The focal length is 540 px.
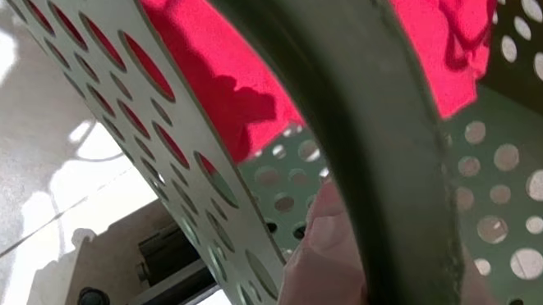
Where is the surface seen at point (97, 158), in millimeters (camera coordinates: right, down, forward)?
(-199, 9, 642)

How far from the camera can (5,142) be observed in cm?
61.1

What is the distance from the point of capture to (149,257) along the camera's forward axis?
59.8 centimetres

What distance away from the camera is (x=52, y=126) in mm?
626

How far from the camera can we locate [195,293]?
42.2 centimetres

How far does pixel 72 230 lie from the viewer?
0.635 meters

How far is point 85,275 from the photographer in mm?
641

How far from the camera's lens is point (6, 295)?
0.615 meters

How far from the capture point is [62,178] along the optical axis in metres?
0.630

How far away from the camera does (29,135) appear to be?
2.026 ft

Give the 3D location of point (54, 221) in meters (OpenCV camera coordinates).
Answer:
(-0.245, 0.080, 0.629)

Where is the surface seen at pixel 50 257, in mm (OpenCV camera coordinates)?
(-252, 122, 629)
